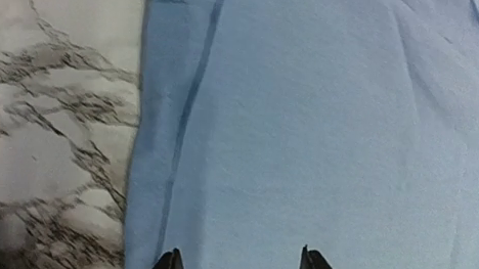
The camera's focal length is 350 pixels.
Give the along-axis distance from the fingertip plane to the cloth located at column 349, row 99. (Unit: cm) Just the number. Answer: 13.2
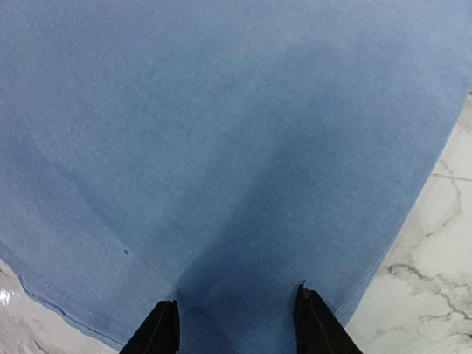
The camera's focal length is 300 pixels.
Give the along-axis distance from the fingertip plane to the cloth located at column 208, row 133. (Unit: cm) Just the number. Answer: 3.7
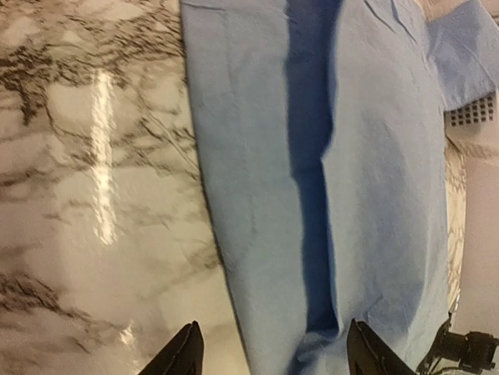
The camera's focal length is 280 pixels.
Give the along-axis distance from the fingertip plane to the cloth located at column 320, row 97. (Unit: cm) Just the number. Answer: 11.6
